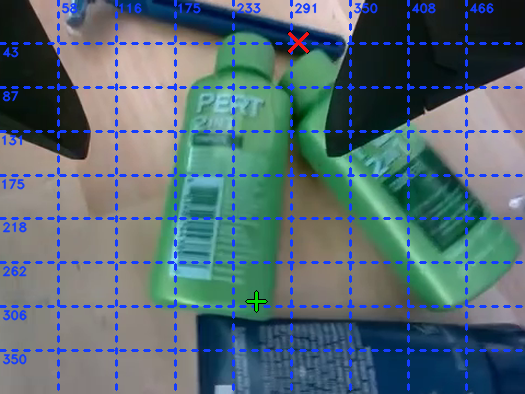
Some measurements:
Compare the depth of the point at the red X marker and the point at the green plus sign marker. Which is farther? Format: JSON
{"answer": "point at the red X marker"}
